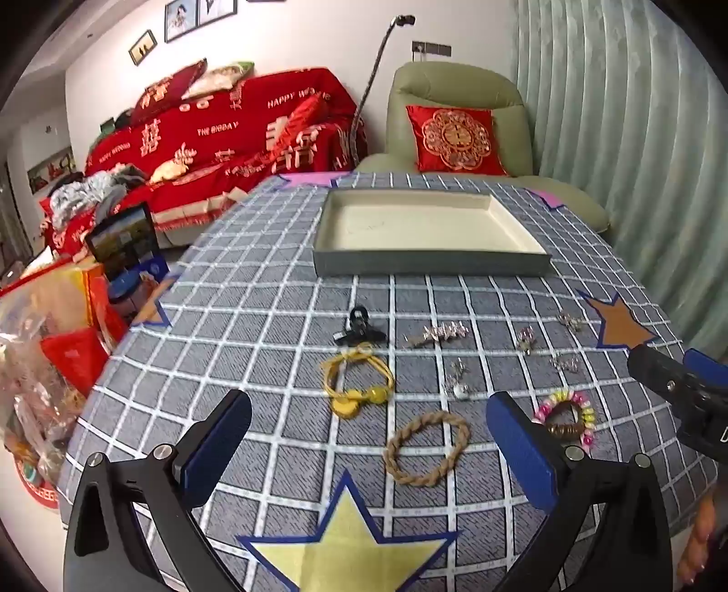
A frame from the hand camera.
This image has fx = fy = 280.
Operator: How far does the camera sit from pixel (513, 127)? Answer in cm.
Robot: Roughly 105.7 centimeters
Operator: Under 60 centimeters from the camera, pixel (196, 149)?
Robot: No
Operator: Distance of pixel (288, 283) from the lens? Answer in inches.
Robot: Roughly 11.9 inches
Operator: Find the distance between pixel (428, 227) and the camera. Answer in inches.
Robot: Roughly 15.4 inches
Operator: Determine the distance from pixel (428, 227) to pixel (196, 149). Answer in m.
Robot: Roughly 1.784 meters
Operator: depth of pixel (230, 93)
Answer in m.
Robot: Roughly 1.187 meters
